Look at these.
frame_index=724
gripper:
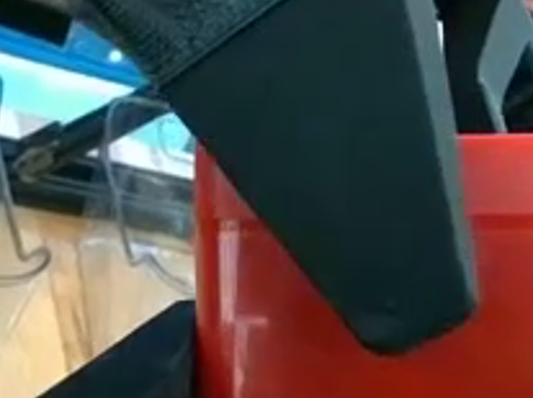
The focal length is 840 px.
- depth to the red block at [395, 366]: 8.7 centimetres.
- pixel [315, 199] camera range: 8.0 centimetres.
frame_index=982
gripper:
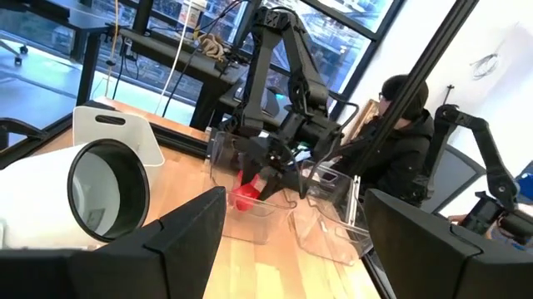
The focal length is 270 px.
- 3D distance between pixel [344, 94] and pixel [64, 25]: 297.8 centimetres.
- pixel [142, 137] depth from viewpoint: 60.3 centimetres.
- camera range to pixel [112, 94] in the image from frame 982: 245.8 centimetres.
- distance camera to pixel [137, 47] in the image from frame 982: 101.4 centimetres.
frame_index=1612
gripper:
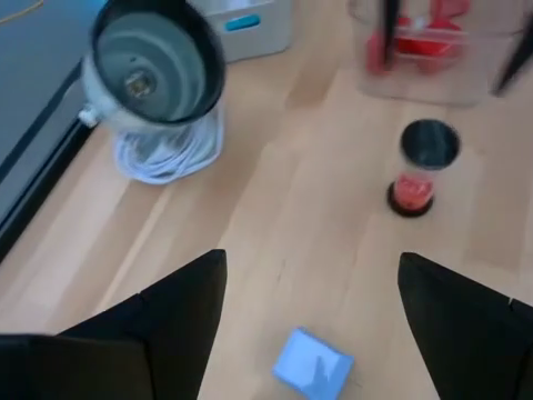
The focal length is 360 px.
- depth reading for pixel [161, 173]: 42.3 centimetres.
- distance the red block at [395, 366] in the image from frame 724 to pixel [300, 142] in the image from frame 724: 2.6 centimetres.
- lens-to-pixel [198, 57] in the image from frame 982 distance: 114.5 centimetres.
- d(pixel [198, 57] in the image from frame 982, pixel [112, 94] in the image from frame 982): 174.4 centimetres.
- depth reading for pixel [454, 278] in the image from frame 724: 7.7 centimetres.
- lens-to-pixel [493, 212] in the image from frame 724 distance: 8.8 centimetres.
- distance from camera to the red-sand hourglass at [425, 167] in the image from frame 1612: 27.2 centimetres.
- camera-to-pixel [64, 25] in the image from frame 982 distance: 152.5 centimetres.
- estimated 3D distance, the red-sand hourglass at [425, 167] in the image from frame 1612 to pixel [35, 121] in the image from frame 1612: 204.0 centimetres.
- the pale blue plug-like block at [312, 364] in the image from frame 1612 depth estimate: 29.2 centimetres.
